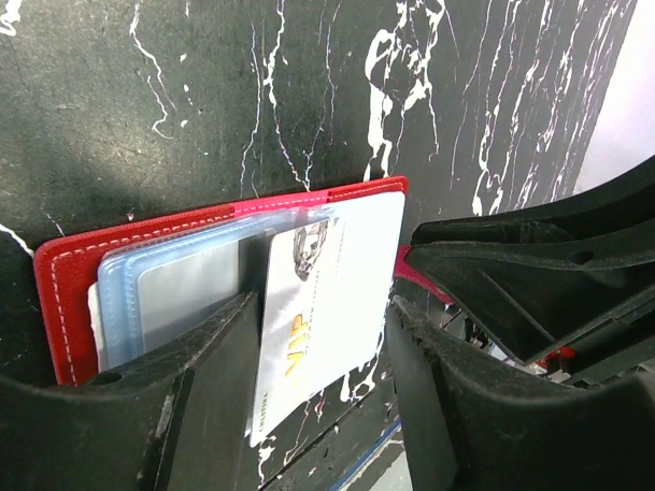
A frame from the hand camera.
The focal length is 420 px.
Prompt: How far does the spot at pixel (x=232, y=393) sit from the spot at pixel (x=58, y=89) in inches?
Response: roughly 3.2 in

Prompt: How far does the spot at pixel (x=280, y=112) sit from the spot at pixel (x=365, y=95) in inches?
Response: roughly 1.9 in

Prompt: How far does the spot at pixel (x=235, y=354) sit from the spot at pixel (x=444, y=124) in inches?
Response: roughly 7.0 in

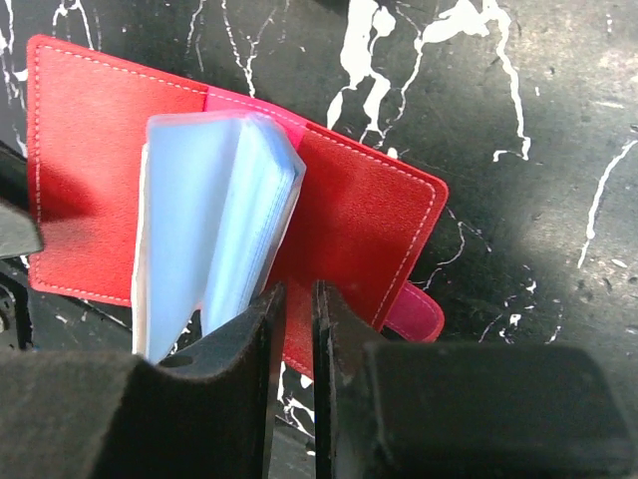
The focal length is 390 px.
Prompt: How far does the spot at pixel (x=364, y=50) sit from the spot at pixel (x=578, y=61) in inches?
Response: roughly 2.6 in

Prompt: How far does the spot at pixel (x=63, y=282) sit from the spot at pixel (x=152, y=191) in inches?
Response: roughly 2.8 in

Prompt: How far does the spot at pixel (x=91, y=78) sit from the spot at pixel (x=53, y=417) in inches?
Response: roughly 5.5 in

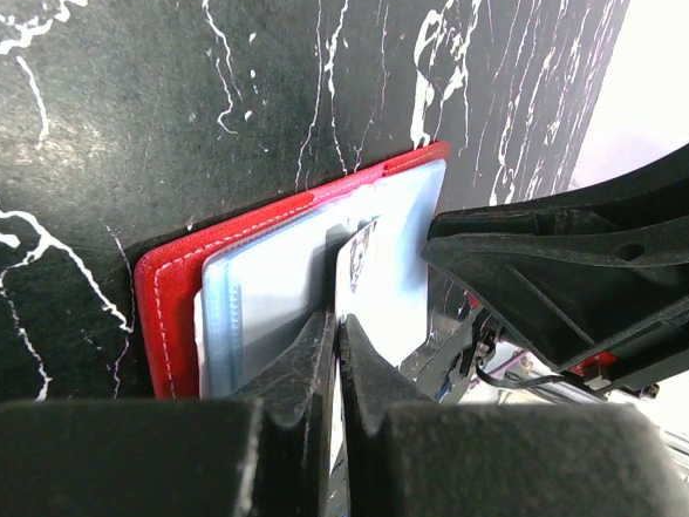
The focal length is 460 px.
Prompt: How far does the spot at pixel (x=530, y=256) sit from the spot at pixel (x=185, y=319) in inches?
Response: roughly 5.5 in

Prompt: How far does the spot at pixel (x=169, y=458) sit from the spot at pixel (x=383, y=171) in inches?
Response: roughly 5.9 in

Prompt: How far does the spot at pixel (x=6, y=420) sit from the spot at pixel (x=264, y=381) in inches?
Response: roughly 2.3 in

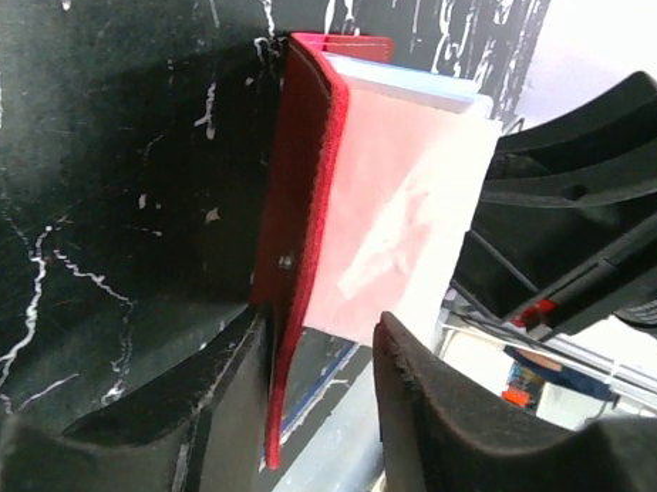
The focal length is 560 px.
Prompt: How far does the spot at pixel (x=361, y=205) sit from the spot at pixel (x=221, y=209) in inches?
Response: roughly 1.9 in

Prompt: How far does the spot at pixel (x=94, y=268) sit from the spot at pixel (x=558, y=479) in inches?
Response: roughly 4.9 in

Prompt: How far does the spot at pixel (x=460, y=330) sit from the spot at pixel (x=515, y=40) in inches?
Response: roughly 19.0 in

